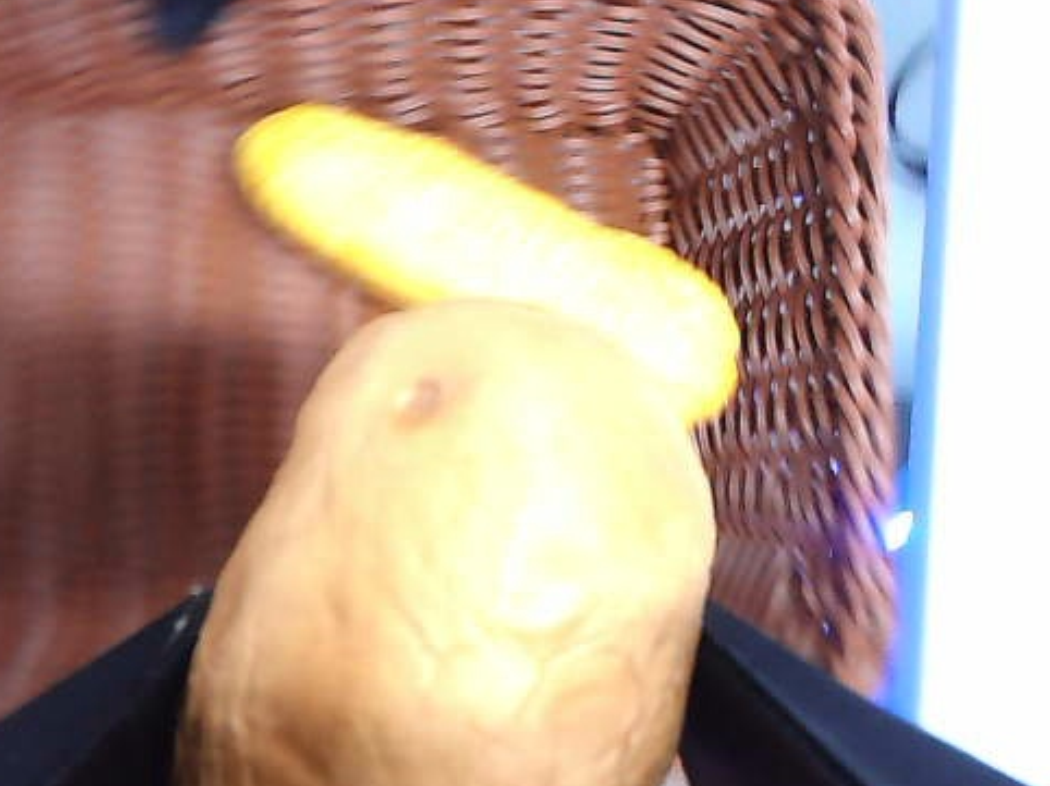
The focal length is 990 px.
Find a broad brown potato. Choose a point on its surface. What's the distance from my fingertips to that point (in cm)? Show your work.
Where the fingertips would meet: at (438, 619), depth ~ 13.3 cm
Broad brown potato: at (458, 636), depth ~ 8.6 cm
Forward = object depth - fingertip depth = 8.6 - 13.3 = -4.7 cm
Right of the fingertips ~ 0.2 cm
Down from the fingertips ~ -0.8 cm
Distance = sqrt(forward**2 + right**2 + down**2) = sqrt((-4.7)**2 + 0.2**2 + (-0.8)**2) = 4.8 cm
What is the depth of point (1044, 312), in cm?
31.3
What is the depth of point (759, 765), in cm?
9.9
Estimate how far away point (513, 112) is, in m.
0.28
